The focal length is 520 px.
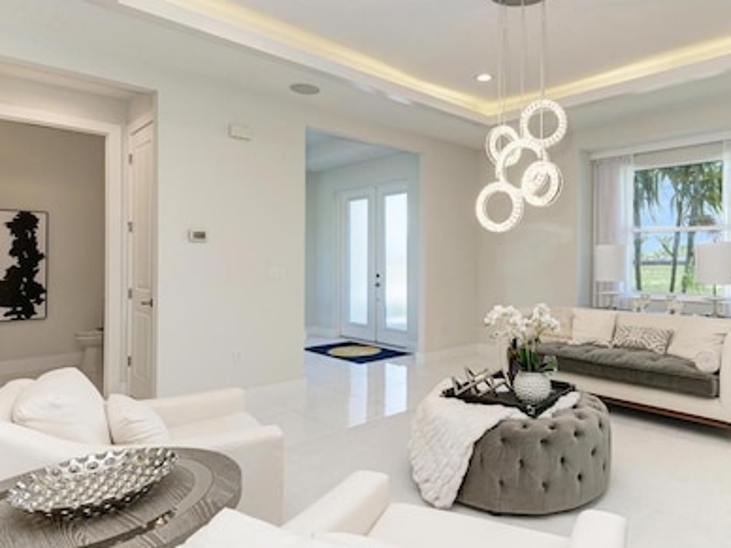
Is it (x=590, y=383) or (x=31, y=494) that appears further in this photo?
(x=590, y=383)

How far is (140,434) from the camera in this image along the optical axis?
7.54 feet

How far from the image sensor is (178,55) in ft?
13.5

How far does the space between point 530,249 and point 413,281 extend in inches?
66.9

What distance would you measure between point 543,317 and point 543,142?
1.09 m

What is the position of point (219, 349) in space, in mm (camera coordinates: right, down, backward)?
(-1230, 654, -4847)

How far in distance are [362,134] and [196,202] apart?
6.34 feet

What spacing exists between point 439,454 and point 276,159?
11.0ft

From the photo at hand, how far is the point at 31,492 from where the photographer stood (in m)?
1.68

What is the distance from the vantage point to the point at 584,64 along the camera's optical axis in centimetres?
420

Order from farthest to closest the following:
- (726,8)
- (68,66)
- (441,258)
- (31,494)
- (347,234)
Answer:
1. (347,234)
2. (441,258)
3. (68,66)
4. (726,8)
5. (31,494)

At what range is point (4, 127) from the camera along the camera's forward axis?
6239mm

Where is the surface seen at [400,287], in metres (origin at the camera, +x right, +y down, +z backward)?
(0.57, 0.19, -7.71)

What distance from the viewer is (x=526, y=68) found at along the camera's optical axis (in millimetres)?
4363

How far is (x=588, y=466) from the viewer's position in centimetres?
254

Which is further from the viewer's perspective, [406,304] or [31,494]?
[406,304]

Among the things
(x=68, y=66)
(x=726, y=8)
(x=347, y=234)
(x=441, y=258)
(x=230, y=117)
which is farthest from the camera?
(x=347, y=234)

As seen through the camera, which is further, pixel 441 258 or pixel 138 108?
pixel 441 258

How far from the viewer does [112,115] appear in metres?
5.07

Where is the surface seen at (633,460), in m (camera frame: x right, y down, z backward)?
(1.74, 1.21, -3.13)

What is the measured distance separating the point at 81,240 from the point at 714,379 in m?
6.75

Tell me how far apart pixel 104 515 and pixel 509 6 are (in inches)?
132

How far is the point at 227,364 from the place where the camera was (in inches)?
192
